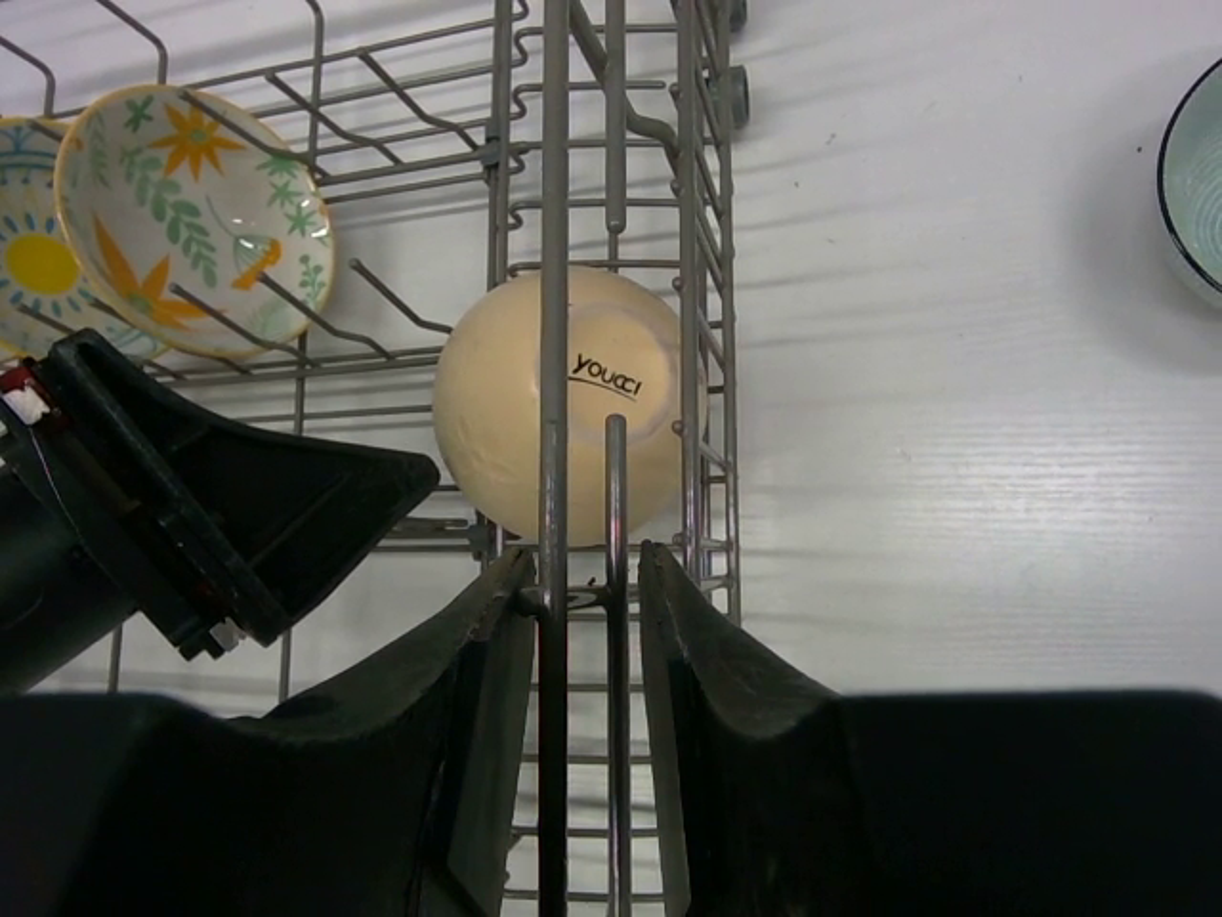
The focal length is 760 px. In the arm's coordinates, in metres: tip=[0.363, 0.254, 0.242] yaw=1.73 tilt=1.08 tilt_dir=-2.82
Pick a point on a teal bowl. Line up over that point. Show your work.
Teal bowl: at (1190, 157)
Where the gripper would land: (588, 561)
Error right in the image ≈ 0.185 m
Error up in the image ≈ 0.157 m
Image right, in the arm's axes = (cos(yaw), sin(yaw)) = (cos(1.73), sin(1.73)) = (-0.159, 0.987)
Image up, in the arm's axes = (-sin(yaw), cos(yaw)) = (-0.987, -0.159)
Move = error right × image right + error up × image up = 0.185 × (-0.159, 0.987) + 0.157 × (-0.987, -0.159) = (-0.184, 0.158) m
Goal = tip + move = (0.363, 0.254) + (-0.184, 0.158) = (0.179, 0.412) m
Distance to move = √((-0.184)² + 0.158²) = 0.243 m
Already lined up (within 0.02 m)? 0.243 ≥ 0.02, so no
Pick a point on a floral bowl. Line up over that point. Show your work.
Floral bowl: at (184, 205)
Where the gripper would land: (588, 561)
Error right in the image ≈ -0.252 m
Error up in the image ≈ 0.185 m
Image right, in the arm's axes = (cos(yaw), sin(yaw)) = (cos(1.73), sin(1.73)) = (-0.159, 0.987)
Image up, in the arm's axes = (-sin(yaw), cos(yaw)) = (-0.987, -0.159)
Move = error right × image right + error up × image up = -0.252 × (-0.159, 0.987) + 0.185 × (-0.987, -0.159) = (-0.143, -0.278) m
Goal = tip + move = (0.363, 0.254) + (-0.143, -0.278) = (0.220, -0.024) m
Distance to move = √((-0.143)² + (-0.278)²) = 0.313 m
Already lined up (within 0.02 m)? 0.313 ≥ 0.02, so no
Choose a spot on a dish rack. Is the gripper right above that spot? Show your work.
Dish rack: at (489, 161)
Where the gripper would land: (588, 561)
Error right in the image ≈ -0.104 m
Error up in the image ≈ 0.202 m
Image right, in the arm's axes = (cos(yaw), sin(yaw)) = (cos(1.73), sin(1.73)) = (-0.159, 0.987)
Image up, in the arm's axes = (-sin(yaw), cos(yaw)) = (-0.987, -0.159)
Move = error right × image right + error up × image up = -0.104 × (-0.159, 0.987) + 0.202 × (-0.987, -0.159) = (-0.183, -0.135) m
Goal = tip + move = (0.363, 0.254) + (-0.183, -0.135) = (0.180, 0.119) m
Distance to move = √((-0.183)² + (-0.135)²) = 0.227 m
Lined up (within 0.02 m)? 0.227 ≥ 0.02, so no
